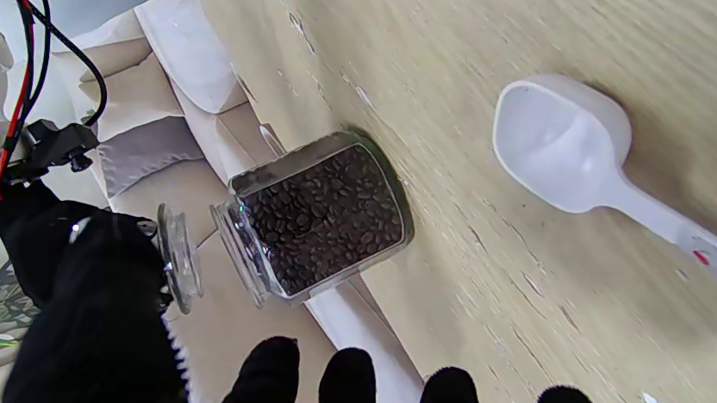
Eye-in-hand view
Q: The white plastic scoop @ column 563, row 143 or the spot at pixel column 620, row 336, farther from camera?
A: The spot at pixel column 620, row 336 is deeper.
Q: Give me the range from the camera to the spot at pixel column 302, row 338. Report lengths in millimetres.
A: Estimated at 697 millimetres.
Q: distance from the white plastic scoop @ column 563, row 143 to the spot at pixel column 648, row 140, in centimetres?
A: Just about 2.4 centimetres.
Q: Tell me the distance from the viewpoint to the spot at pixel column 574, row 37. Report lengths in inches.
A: Roughly 6.3 inches.
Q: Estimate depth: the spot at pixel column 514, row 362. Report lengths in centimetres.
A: Depth: 32.7 centimetres.
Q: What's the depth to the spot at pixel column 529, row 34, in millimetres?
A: The depth is 179 millimetres.
